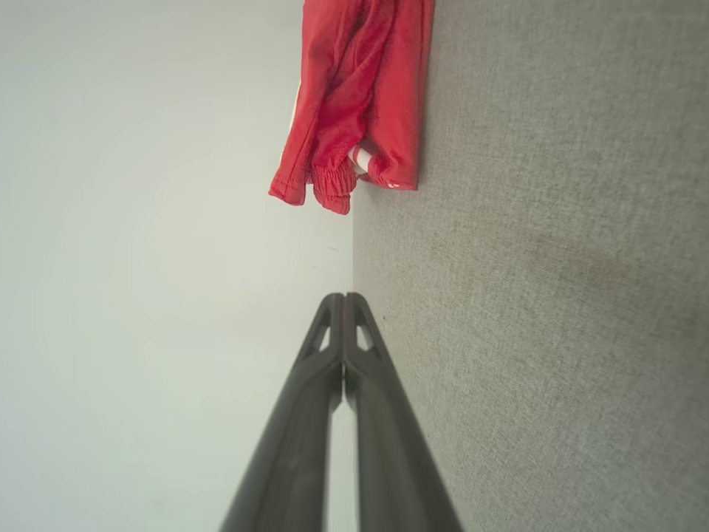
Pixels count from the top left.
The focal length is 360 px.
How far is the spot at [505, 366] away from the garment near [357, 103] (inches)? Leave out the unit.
5.7
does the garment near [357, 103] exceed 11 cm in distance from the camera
yes
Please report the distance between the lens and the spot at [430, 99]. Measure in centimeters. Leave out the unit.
20.1
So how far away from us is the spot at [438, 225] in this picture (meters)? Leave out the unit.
0.201
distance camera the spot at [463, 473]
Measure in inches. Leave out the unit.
7.1
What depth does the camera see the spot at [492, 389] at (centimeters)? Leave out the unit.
15.7
